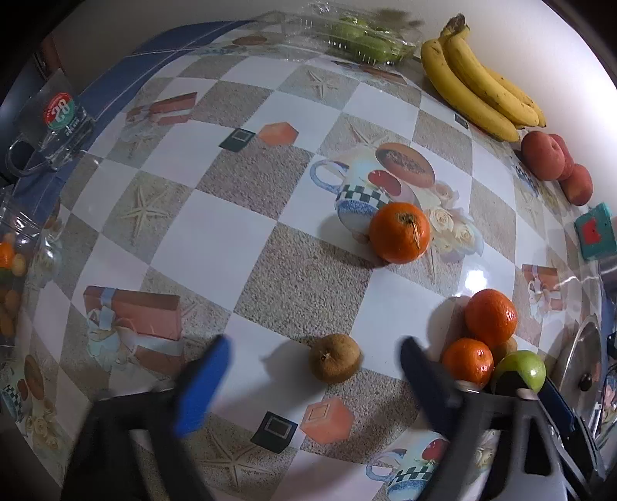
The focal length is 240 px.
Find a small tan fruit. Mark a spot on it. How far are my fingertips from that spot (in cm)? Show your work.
Where the fingertips would meet: at (312, 333), depth: about 13.1 cm
Small tan fruit: at (335, 357), depth: about 10.7 cm
Ahead = object depth - fingertip depth = 10.7 - 13.1 = -2.4 cm
Right of the fingertips: about 1.1 cm
Down from the fingertips: about 0.6 cm
Distance = sqrt(ahead^2 + right^2 + down^2) = sqrt((-2.4)^2 + 1.1^2 + 0.6^2) = 2.7 cm
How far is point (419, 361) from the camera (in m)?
0.08
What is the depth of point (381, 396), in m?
0.12
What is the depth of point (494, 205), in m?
0.17
